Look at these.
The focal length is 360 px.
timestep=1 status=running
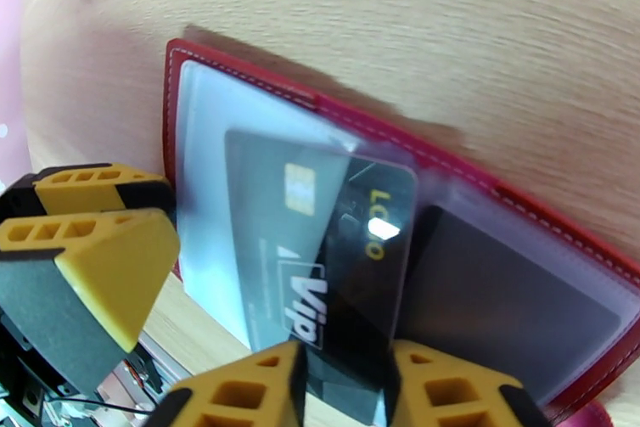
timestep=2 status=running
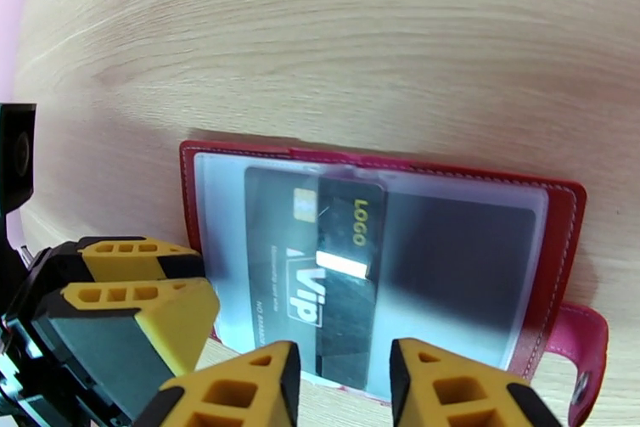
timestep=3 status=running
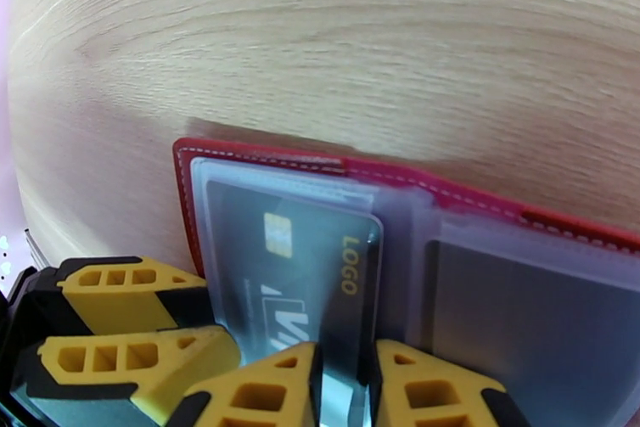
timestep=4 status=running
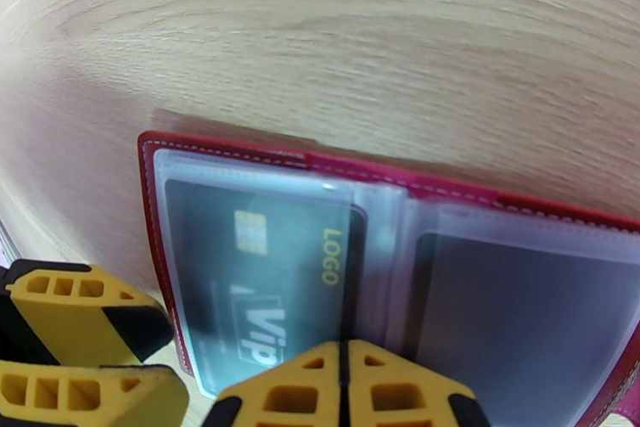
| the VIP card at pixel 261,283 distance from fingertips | 3.1 cm |
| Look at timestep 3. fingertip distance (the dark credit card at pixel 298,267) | 2.9 cm |
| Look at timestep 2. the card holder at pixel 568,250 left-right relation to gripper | right |
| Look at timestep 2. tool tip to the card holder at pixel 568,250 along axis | 1.3 cm |
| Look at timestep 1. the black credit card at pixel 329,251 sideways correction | left 0.5 cm |
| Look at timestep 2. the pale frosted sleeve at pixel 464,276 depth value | 10.4 cm |
